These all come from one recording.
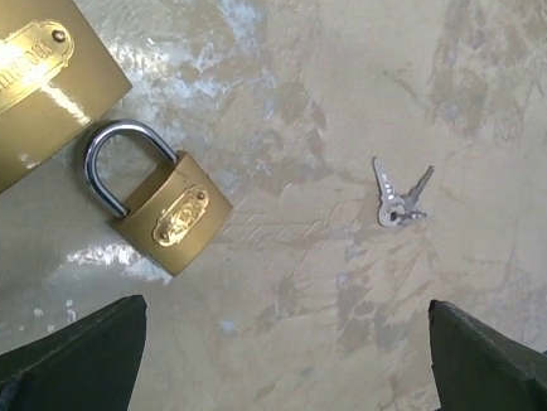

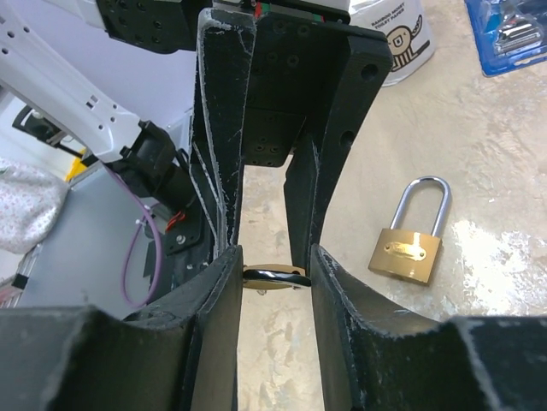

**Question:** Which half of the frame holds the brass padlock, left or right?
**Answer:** right

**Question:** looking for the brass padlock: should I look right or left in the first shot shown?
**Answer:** left

